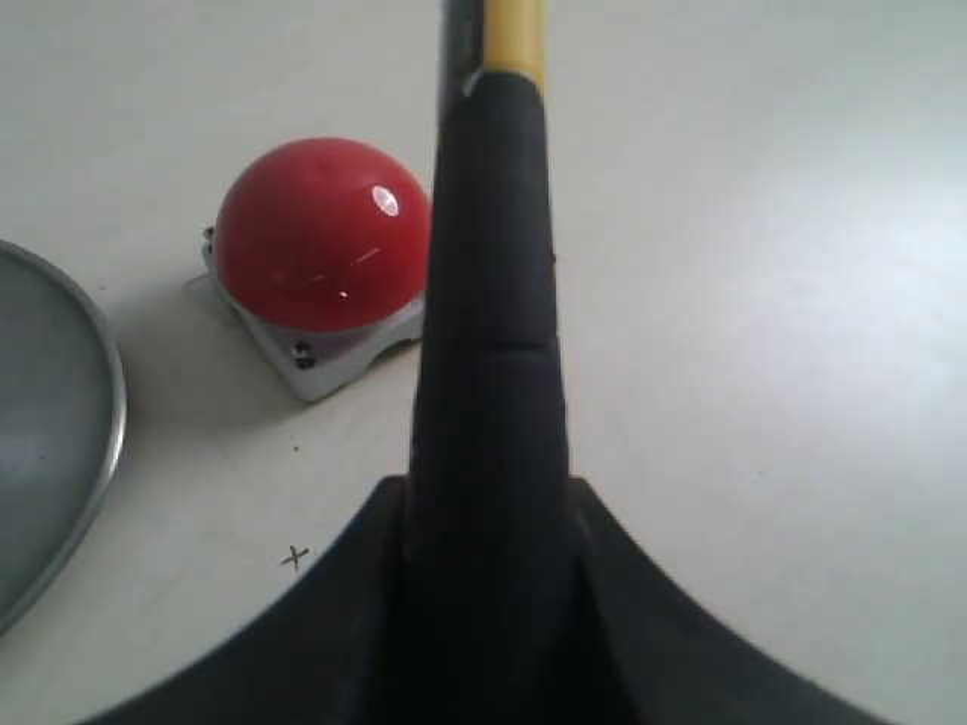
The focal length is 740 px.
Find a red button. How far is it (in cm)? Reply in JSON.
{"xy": [321, 231], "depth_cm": 28.2}
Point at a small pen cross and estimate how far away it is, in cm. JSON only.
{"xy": [295, 559], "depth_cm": 27.9}
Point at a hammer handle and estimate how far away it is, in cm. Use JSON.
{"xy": [487, 331], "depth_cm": 9.1}
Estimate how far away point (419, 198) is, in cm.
30.7
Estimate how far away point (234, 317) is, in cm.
33.5
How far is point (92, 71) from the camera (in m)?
0.411
